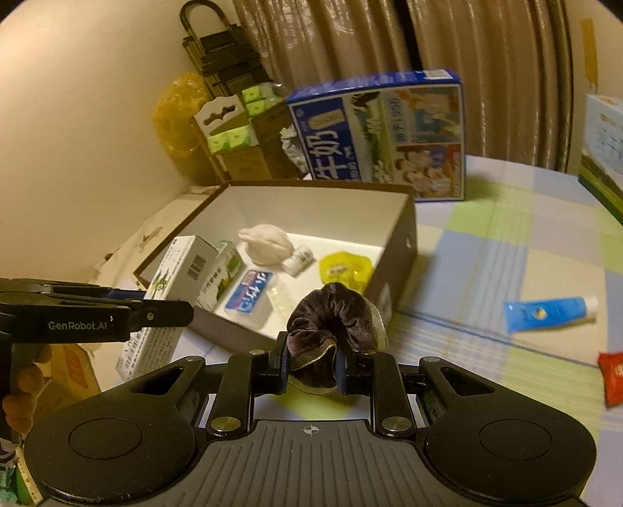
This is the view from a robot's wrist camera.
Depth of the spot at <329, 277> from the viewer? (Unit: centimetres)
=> Estimated at 40.8 cm.
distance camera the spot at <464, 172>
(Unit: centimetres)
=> Somewhere near 42.9 cm.
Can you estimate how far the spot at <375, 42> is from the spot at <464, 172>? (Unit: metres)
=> Estimated: 1.224 m.
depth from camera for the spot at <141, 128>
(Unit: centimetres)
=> About 132.1 cm.
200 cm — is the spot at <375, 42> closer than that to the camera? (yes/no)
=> Yes.
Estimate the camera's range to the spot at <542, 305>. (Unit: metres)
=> Its depth is about 0.281 m.
